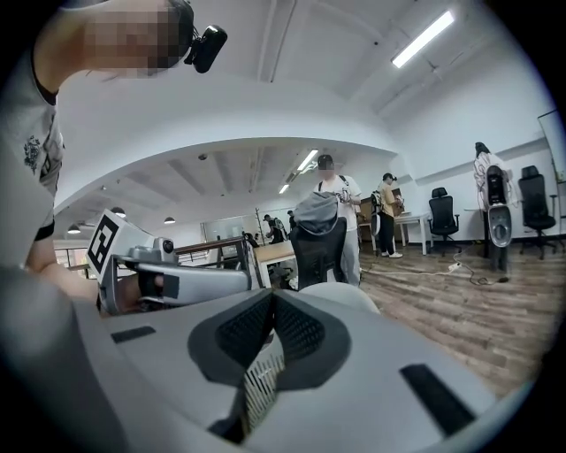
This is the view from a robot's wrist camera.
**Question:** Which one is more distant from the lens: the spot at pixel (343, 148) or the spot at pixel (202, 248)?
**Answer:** Comparing how far the spot at pixel (343, 148) and the spot at pixel (202, 248) are from the camera, the farther is the spot at pixel (343, 148).

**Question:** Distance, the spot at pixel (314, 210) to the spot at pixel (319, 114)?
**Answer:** The direct distance between the spot at pixel (314, 210) and the spot at pixel (319, 114) works out to 5.9 ft.

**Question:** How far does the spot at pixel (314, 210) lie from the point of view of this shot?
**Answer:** The range from the camera to the spot at pixel (314, 210) is 2.3 ft.

